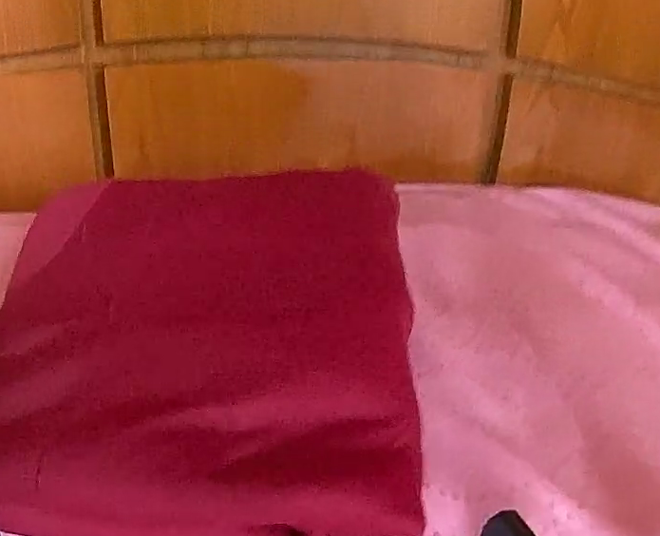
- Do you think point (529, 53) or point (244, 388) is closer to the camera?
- point (244, 388)
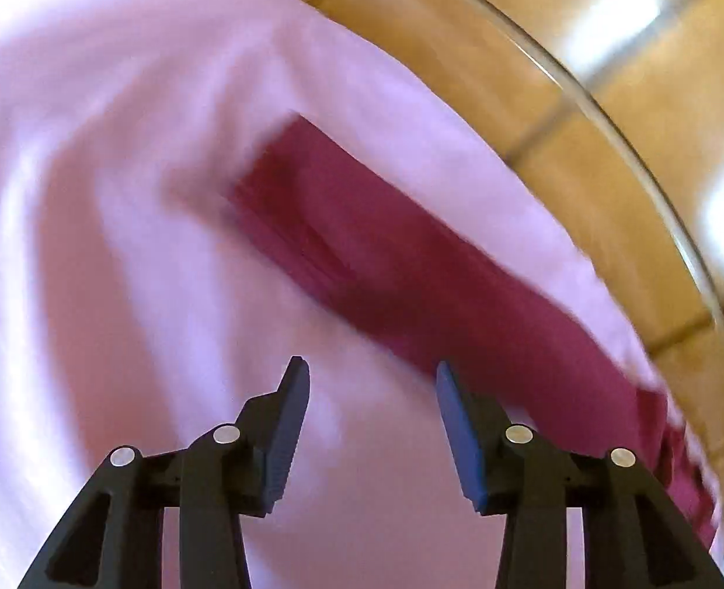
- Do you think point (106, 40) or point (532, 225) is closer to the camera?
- point (106, 40)
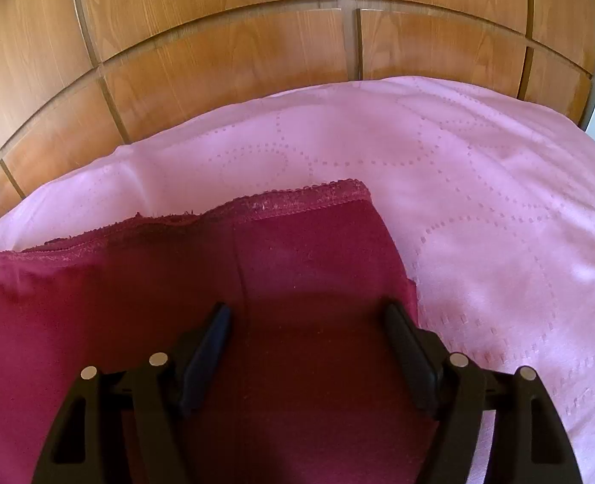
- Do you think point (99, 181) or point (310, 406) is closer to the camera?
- point (310, 406)
